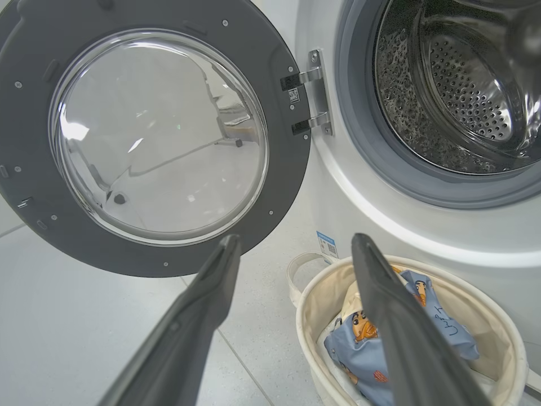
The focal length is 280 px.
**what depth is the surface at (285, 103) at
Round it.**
47 centimetres.

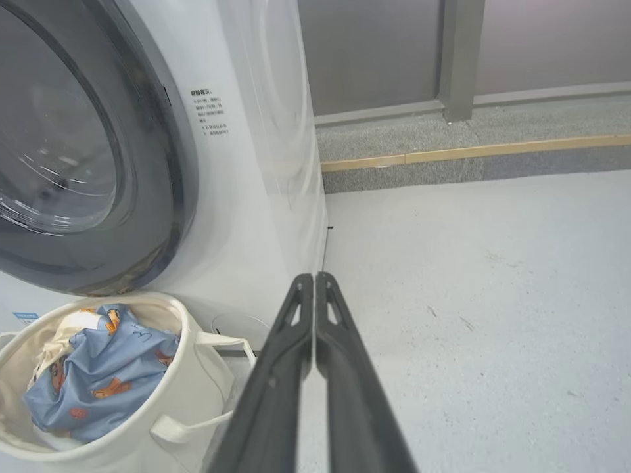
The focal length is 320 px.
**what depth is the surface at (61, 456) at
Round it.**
33 centimetres.

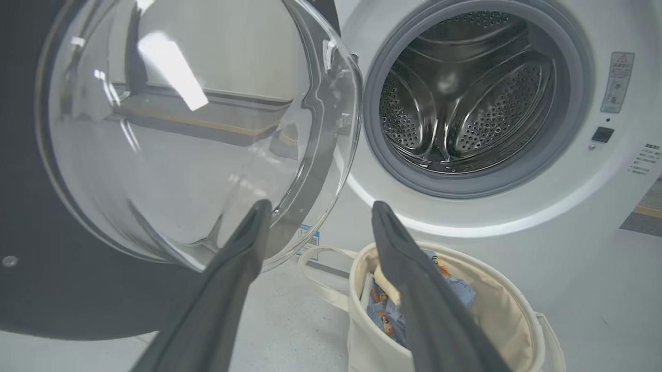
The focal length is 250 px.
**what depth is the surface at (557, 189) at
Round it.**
43 centimetres.

